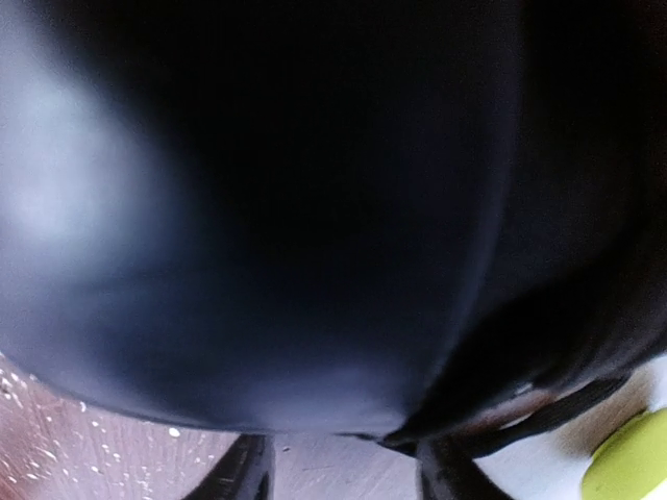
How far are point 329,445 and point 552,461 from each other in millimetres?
150

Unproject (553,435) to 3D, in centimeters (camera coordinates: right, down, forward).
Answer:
(10.3, 9.0, 13.1)

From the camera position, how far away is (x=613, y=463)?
0.447ft

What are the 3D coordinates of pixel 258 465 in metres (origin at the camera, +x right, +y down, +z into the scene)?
(-0.021, 0.056, 0.078)

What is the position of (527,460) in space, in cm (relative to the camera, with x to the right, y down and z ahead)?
(9.7, 10.9, 14.0)

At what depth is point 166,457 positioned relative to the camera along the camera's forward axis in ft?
0.317

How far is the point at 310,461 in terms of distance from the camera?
0.105 metres

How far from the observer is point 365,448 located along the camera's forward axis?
104mm

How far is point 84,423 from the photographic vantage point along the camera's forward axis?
0.085 m

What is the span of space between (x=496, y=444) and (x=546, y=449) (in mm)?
54

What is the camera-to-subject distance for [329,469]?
0.109 metres

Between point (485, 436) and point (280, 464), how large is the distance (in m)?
0.077

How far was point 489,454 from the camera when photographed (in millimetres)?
119

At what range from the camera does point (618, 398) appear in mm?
131

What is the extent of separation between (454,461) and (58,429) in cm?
12.9

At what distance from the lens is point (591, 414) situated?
13.0 cm

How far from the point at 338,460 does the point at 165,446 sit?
0.058m
